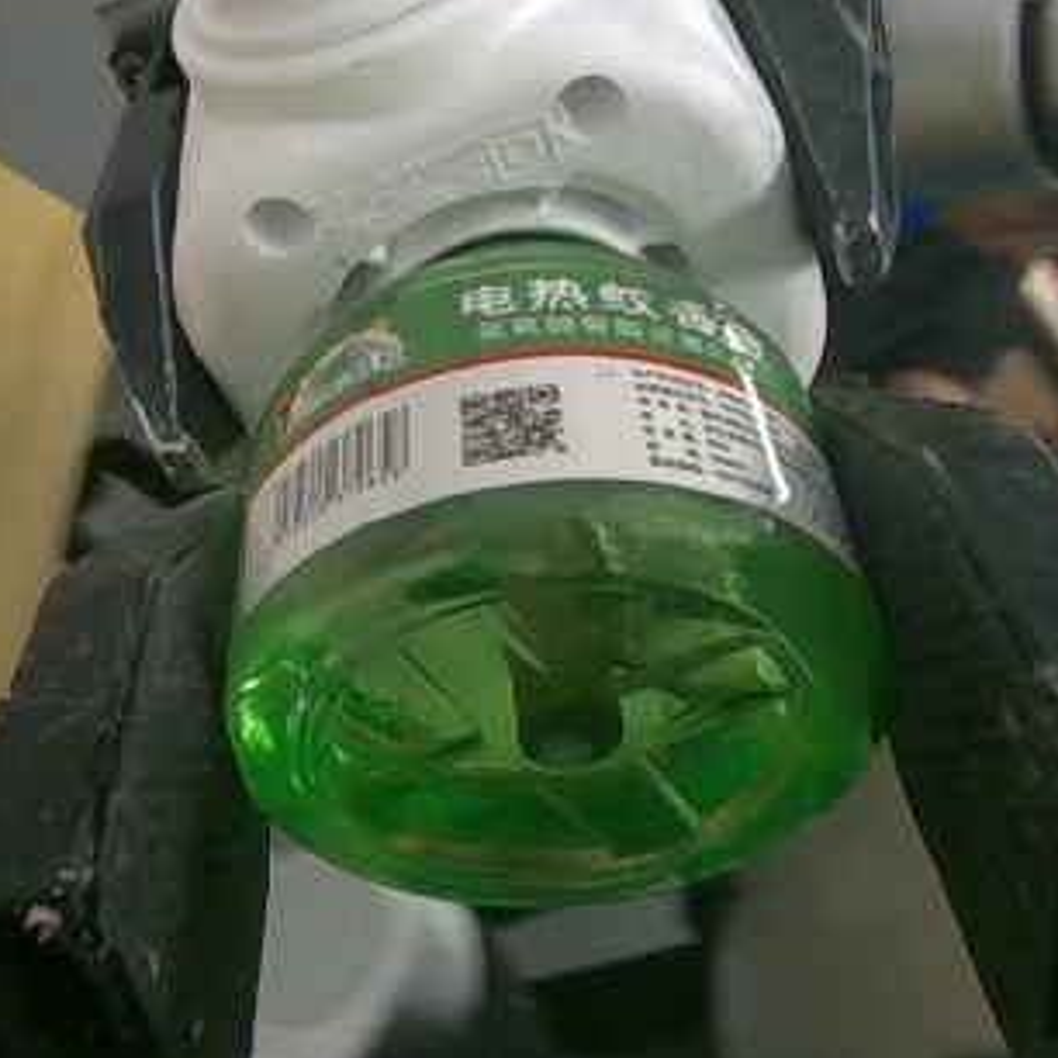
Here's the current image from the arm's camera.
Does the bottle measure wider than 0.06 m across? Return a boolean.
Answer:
false
